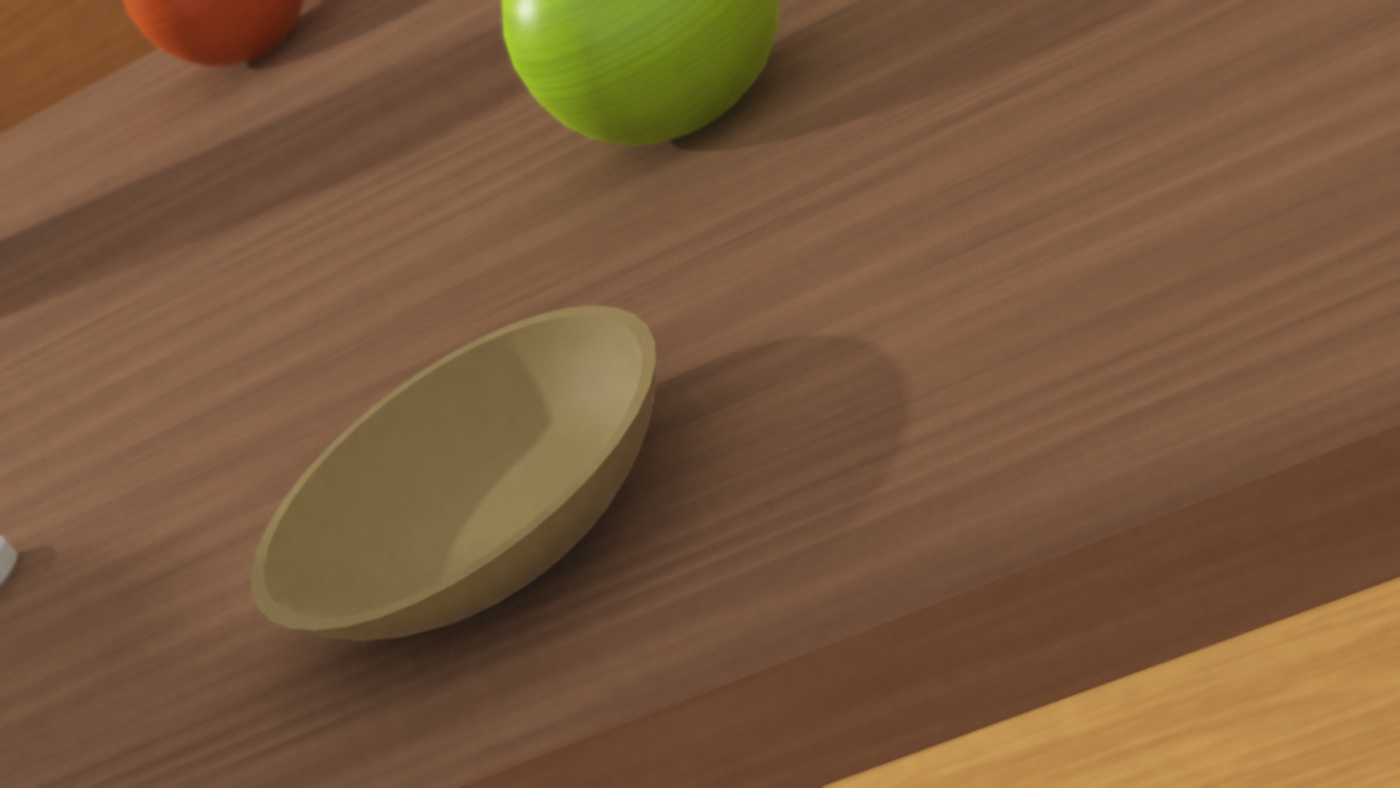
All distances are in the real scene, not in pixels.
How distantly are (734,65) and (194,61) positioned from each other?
0.344m

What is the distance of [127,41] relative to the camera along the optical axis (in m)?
1.223

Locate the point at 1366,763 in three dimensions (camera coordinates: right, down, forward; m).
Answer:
(0.339, 0.188, 1.184)

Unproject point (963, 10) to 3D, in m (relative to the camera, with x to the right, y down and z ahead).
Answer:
(0.061, -0.089, 0.539)

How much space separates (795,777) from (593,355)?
0.111 metres

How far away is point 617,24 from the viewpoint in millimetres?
529

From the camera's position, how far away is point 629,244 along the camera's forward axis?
53.3 cm

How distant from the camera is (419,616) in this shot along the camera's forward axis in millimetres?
410

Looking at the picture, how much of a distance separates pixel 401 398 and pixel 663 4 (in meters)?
0.114

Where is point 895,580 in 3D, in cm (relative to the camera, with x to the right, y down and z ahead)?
(3.1, 3.0, 37.2)

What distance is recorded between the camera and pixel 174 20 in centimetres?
80.8

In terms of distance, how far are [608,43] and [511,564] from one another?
0.544 feet

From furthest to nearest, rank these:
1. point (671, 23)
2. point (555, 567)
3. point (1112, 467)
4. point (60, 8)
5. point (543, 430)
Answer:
point (60, 8)
point (671, 23)
point (543, 430)
point (555, 567)
point (1112, 467)

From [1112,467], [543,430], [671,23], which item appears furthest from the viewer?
[671,23]

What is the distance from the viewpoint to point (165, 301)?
2.223 feet

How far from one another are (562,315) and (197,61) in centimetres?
40.1

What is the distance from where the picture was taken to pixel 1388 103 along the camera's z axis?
408mm

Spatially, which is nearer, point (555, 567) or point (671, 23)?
point (555, 567)

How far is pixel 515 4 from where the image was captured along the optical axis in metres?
0.545

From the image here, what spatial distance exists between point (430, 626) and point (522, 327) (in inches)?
3.18

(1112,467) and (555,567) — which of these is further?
(555,567)

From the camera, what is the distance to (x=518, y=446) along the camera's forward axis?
471 mm

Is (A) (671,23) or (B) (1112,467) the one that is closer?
(B) (1112,467)
